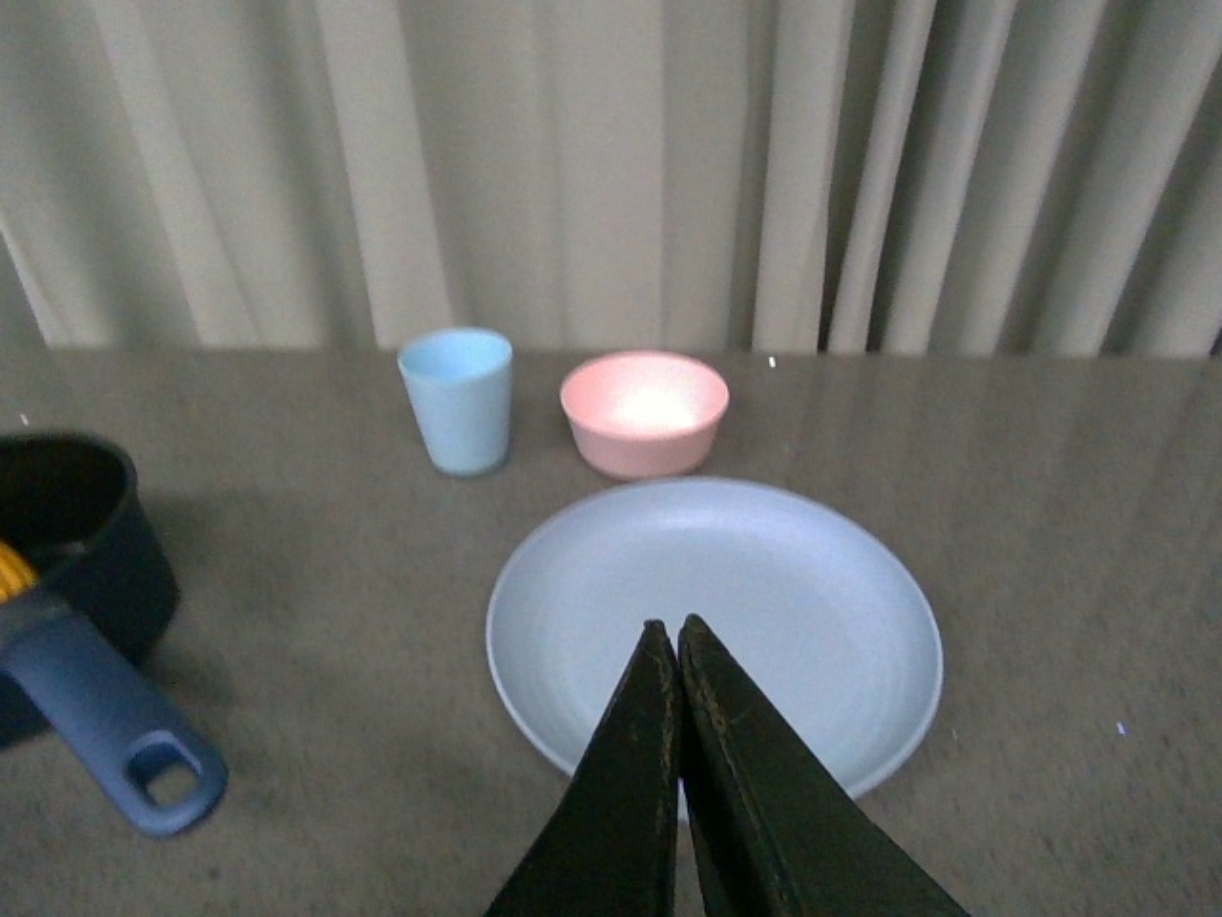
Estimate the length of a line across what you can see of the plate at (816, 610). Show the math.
Real size ≈ 22.5 cm
Edge pixels: (489, 615), (940, 648)
Size in pixels = sqrt((940 - 489)^2 + (648 - 615)^2) = 452 px
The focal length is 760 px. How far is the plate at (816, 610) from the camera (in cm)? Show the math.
Distance = focal length * real size / size in pixels = 760 * 22.5 / 452 = 37.8 cm
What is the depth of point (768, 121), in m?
0.61
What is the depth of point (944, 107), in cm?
57.5
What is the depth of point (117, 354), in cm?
71.5
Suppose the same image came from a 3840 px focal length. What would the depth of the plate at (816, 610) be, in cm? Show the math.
Distance = focal length * real size / size in pixels = 3840 * 22.5 / 452 = 191.2 cm
